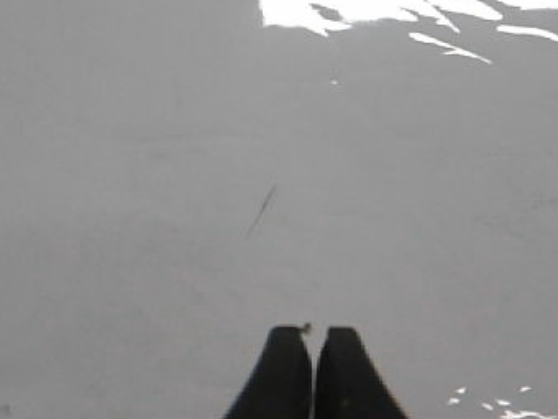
The distance from the camera to point (84,40) is 251 mm.
From the look of it, point (393,171) is 245 mm from the camera.
In this image, the depth of point (445,104) is roughly 248 mm.
The segment joining point (493,275) and point (84,40) has a length of 144 mm.
The image puts point (435,293) at a depth of 240 mm.
